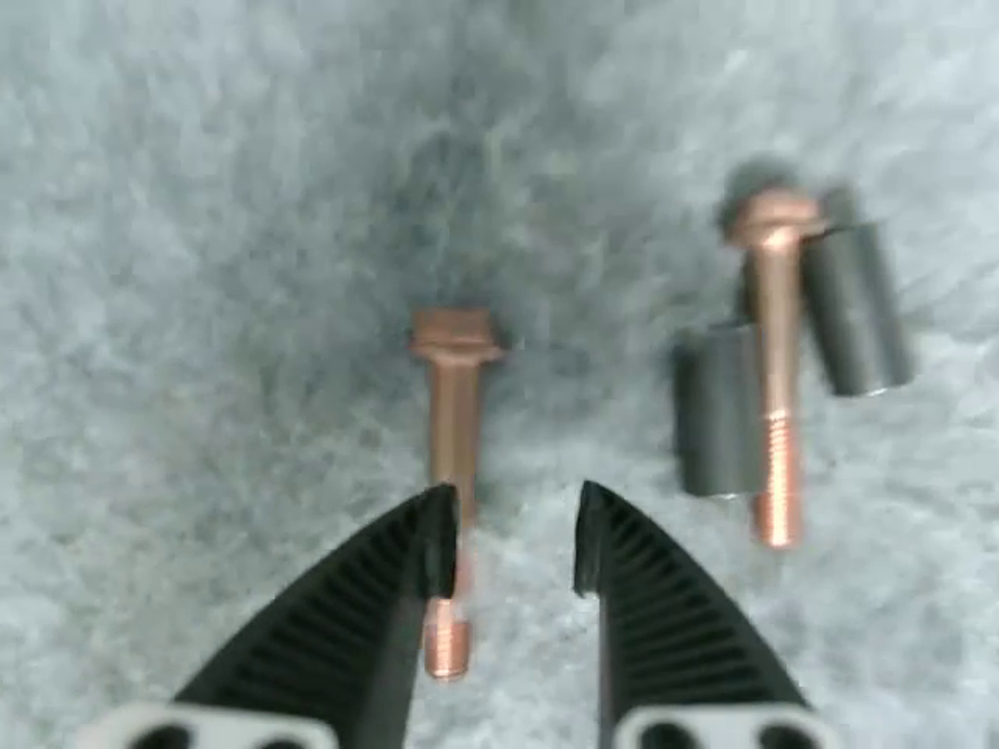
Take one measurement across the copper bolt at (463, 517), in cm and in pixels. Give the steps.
True size: about 6.9 cm
Opposite edges: (454, 310), (469, 649)
Size in pixels = sqrt((469 - 454)^2 + (649 - 310)^2) = 339 px
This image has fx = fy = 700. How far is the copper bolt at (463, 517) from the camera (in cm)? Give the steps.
Depth = focal length * true size / size in pixels = 700 * 6.9 / 339 = 14.2 cm
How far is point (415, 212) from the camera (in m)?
0.14
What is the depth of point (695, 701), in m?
0.08
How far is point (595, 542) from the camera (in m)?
0.11
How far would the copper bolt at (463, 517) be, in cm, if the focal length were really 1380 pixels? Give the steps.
Depth = focal length * true size / size in pixels = 1380 * 6.9 / 339 = 28.1 cm
